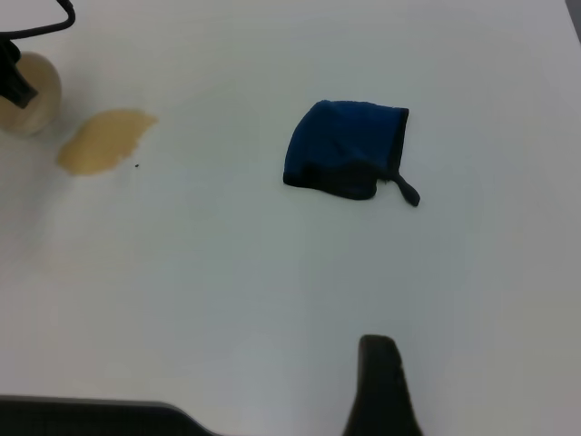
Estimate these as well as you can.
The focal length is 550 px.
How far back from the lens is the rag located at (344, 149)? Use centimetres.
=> 60.2
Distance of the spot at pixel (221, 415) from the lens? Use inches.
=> 18.0
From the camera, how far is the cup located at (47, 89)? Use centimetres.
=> 58.3
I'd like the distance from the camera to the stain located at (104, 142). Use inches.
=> 24.2
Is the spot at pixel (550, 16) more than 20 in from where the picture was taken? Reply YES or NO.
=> YES
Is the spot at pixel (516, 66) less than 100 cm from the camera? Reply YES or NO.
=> YES
